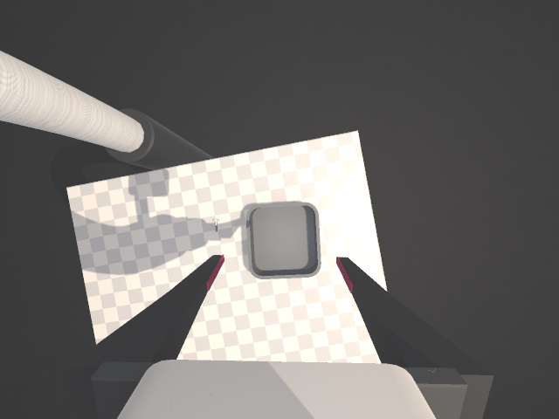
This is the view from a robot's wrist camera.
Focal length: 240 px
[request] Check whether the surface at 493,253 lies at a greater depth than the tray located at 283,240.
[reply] yes
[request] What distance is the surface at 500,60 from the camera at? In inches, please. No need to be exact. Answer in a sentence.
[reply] By my estimate, the surface at 500,60 is 43 inches from the camera.
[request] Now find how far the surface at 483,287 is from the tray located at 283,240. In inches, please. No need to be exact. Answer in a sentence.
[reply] Going straight from the tray located at 283,240 to the surface at 483,287 covers 46 inches.
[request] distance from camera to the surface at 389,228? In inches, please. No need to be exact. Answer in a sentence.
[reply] The estimated depth of the surface at 389,228 from the camera is 44 inches.
